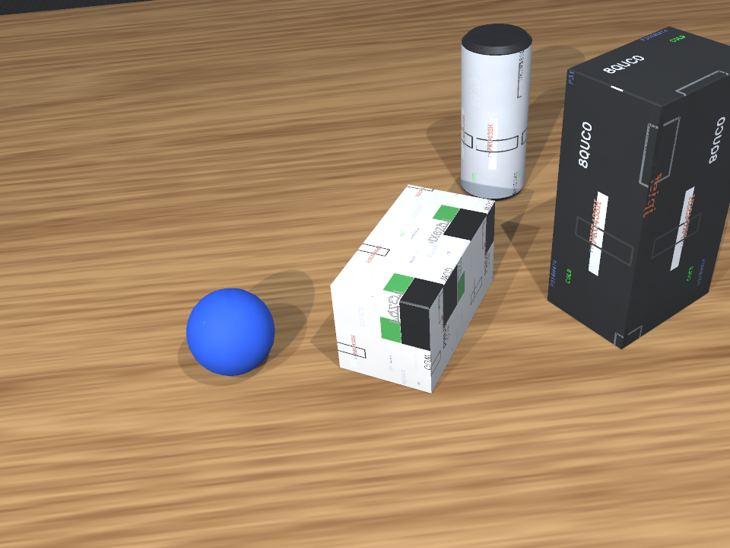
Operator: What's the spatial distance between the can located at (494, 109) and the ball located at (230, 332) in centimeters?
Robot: 27.3 centimeters.
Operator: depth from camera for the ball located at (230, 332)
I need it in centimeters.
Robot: 51.0 centimeters.
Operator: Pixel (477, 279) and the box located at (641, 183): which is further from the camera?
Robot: Pixel (477, 279).
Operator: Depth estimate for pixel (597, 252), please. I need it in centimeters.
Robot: 52.1 centimeters.
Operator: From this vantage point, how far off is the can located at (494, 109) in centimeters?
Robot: 63.5 centimeters.
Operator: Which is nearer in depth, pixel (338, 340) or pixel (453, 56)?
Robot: Pixel (338, 340).
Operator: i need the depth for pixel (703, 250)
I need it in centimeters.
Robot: 54.4 centimeters.
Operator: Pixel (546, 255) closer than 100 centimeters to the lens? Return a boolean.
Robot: True
